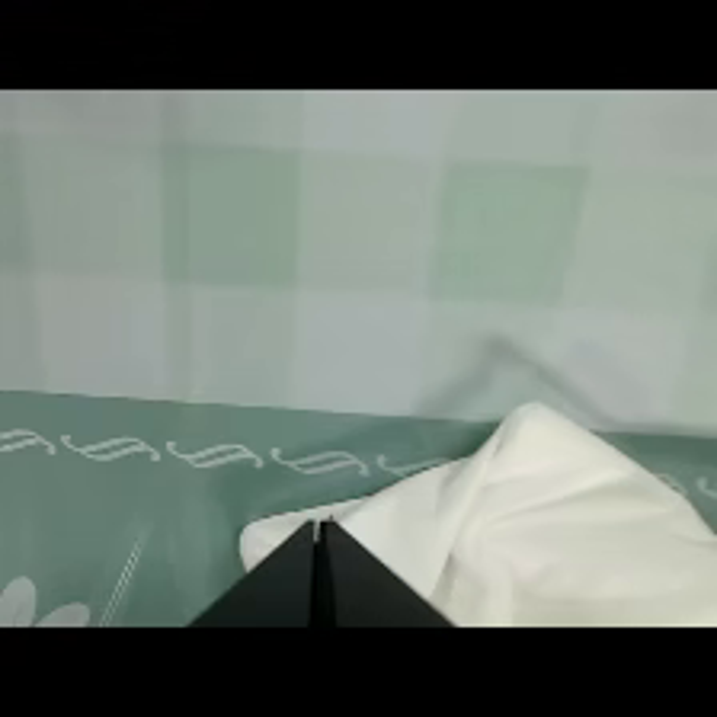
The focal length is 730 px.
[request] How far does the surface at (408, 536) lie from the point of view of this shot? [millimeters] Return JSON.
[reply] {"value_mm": 257}
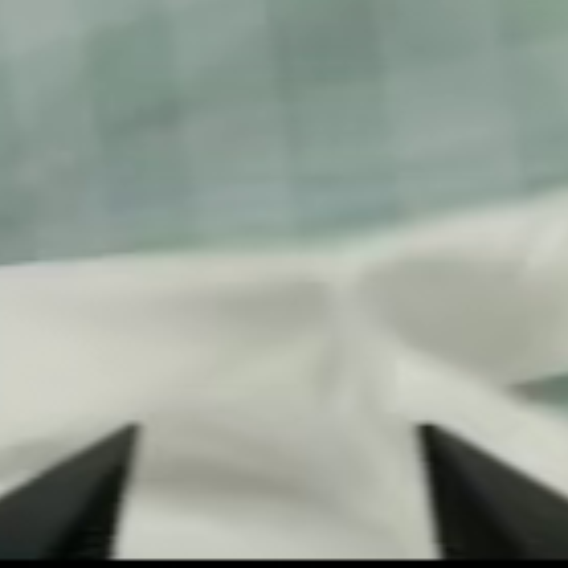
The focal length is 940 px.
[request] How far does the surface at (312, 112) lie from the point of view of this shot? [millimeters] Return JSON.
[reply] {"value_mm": 320}
